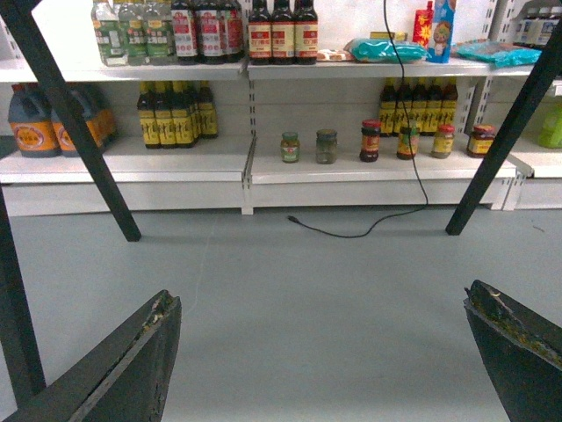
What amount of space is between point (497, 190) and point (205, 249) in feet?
3.35

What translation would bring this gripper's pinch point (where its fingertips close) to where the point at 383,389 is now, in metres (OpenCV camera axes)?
(0.178, 0.314, 0.589)

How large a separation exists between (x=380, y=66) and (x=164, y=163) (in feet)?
2.53

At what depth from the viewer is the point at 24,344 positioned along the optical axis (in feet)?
1.99

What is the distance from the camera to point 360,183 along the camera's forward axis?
1.20 meters

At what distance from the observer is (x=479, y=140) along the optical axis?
122.3cm

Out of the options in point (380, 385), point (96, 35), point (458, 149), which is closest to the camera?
point (380, 385)

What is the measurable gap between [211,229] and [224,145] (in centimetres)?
38.4

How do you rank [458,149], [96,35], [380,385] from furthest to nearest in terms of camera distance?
[458,149] → [96,35] → [380,385]

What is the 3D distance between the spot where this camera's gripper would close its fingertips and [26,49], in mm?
841

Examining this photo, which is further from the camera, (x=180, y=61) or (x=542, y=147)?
(x=542, y=147)

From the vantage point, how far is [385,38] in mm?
1207

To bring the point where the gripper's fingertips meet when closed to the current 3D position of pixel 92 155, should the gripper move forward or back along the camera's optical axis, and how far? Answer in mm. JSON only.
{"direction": "forward", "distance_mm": 773}

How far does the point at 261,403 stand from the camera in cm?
66.8

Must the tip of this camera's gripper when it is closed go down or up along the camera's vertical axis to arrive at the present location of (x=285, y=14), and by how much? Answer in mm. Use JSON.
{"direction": "up", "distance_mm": 613}

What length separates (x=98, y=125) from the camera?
1.28 meters

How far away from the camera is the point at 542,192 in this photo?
124.4cm

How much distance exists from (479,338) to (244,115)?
1451 millimetres

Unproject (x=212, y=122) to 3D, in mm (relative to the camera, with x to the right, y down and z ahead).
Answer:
(-300, -380, 1420)

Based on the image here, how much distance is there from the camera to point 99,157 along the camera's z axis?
0.89 m

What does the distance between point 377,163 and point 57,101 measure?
0.93 m

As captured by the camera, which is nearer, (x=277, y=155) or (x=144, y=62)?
(x=144, y=62)

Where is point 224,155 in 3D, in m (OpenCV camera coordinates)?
(-0.233, -0.229, 1.302)

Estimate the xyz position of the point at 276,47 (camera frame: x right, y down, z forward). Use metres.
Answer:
(-0.035, -0.509, 1.062)

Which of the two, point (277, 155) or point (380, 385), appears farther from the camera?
point (277, 155)

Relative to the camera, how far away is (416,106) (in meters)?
1.39

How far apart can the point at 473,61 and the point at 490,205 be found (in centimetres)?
50.6
